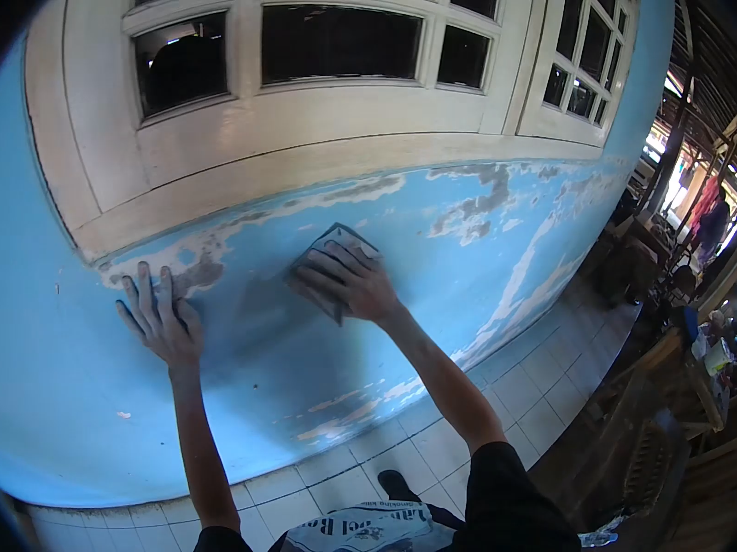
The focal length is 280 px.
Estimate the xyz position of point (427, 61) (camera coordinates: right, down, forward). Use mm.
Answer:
(61, -233, 237)

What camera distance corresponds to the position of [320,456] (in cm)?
125.1

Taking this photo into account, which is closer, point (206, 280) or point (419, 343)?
point (206, 280)

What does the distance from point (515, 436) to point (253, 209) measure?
1.78m

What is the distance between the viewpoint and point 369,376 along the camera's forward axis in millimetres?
774

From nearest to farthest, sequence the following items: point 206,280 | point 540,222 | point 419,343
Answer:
point 206,280, point 419,343, point 540,222

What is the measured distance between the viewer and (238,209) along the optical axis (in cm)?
25.8

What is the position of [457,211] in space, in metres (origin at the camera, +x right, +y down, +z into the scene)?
(0.147, -0.108, 0.445)

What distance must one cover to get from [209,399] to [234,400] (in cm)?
6.0

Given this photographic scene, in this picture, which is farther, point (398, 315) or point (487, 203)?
point (487, 203)

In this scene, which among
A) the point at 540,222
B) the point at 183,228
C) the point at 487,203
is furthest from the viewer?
the point at 540,222

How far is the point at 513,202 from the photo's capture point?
20.32 inches

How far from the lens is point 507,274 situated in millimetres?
796

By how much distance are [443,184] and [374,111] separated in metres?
0.17

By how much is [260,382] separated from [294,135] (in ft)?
1.53

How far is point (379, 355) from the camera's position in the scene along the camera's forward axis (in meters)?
0.69

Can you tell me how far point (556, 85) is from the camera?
13.36 inches

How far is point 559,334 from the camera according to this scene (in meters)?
1.80

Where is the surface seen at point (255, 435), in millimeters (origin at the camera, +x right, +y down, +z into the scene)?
(-335, 464, 686)

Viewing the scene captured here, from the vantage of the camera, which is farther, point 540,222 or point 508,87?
point 540,222

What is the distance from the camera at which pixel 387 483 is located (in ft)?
3.71

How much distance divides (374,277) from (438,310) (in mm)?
355

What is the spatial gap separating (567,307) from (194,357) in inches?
97.49
